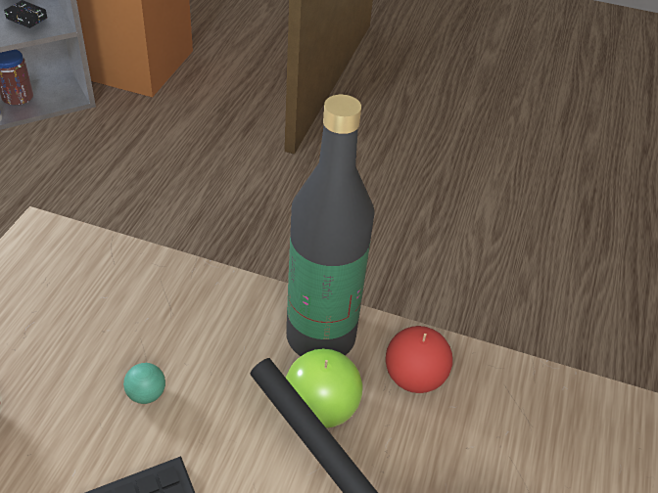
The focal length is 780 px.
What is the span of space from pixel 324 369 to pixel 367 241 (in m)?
0.127

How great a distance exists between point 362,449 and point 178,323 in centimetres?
24.3

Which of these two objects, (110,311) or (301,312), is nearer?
(301,312)

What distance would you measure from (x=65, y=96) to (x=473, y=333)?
139.5 cm

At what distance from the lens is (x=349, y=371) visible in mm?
734

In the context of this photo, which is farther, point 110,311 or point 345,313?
point 110,311

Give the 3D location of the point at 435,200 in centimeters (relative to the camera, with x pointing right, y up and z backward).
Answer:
(29.3, 12.8, -214.2)

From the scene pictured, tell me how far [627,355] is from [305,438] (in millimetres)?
1378

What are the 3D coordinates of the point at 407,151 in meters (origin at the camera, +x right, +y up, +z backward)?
(0.231, 0.280, -2.283)

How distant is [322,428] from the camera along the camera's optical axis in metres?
0.638

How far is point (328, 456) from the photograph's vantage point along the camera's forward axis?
2.054 feet

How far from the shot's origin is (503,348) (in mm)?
846

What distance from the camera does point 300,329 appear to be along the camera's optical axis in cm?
79.0

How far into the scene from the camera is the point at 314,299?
747mm

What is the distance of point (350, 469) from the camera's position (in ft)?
2.039

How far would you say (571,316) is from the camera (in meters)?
1.882

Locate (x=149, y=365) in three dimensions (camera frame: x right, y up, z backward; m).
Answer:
(-0.174, -0.115, -0.758)

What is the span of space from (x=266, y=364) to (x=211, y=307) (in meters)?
0.215

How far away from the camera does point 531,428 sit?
778 millimetres

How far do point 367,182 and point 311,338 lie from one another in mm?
1415
